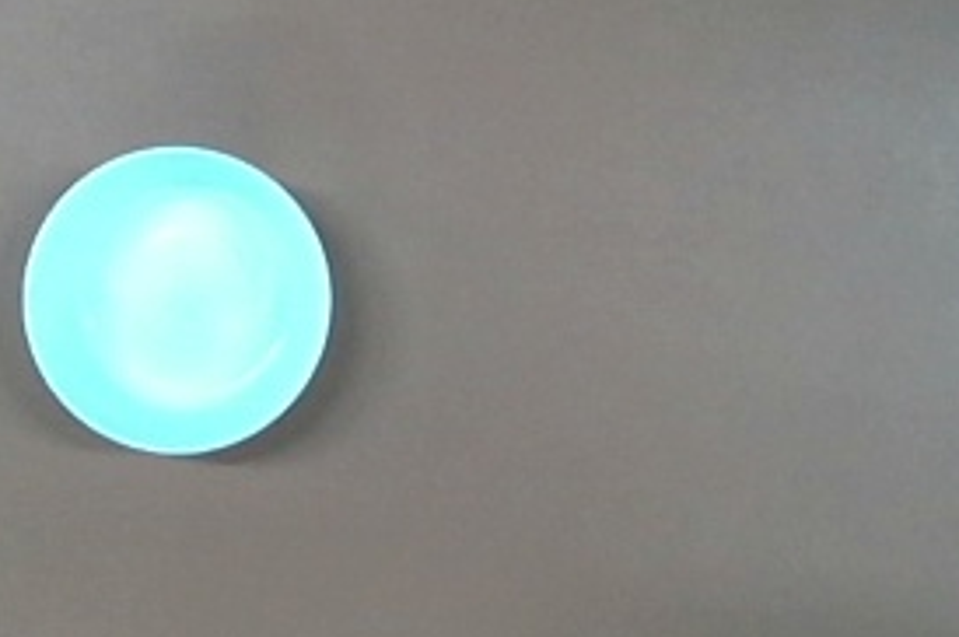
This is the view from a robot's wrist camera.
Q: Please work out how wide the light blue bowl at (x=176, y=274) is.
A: 12.2 centimetres
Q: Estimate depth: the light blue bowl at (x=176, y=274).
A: 56.6 centimetres
